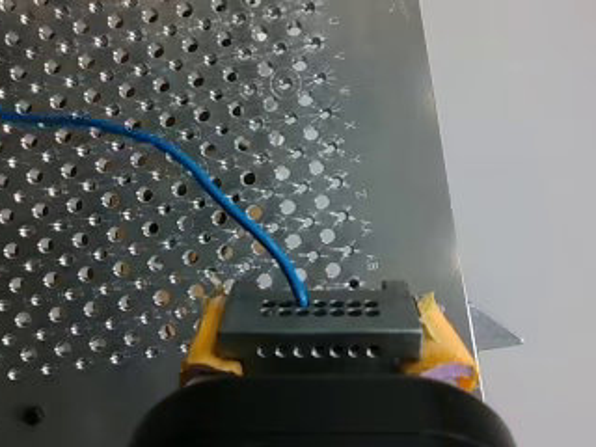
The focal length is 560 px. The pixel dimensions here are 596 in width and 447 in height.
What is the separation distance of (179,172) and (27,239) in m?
0.10

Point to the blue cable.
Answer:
(192, 172)

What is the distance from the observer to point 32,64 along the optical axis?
32.8 centimetres

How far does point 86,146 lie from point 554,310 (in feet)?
0.95

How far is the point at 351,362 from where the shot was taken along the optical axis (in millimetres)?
109

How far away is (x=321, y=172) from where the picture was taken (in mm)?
321

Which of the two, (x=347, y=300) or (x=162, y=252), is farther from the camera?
(x=162, y=252)

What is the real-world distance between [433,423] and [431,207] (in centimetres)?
25.2

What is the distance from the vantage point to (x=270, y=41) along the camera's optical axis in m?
0.32

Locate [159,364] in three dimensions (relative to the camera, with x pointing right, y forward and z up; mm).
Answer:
(-79, 321, -80)

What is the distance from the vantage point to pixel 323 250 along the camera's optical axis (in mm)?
320

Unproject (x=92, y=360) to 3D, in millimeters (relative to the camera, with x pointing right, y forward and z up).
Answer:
(-117, 322, -78)

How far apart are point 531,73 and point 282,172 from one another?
154 mm

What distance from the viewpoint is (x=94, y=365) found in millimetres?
322

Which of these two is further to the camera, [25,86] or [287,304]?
[25,86]

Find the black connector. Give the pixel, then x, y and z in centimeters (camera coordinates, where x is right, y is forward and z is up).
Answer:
(319,325), at (0.4, 11.0, -2.0)

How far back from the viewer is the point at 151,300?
0.32 m

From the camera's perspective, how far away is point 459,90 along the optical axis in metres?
0.33
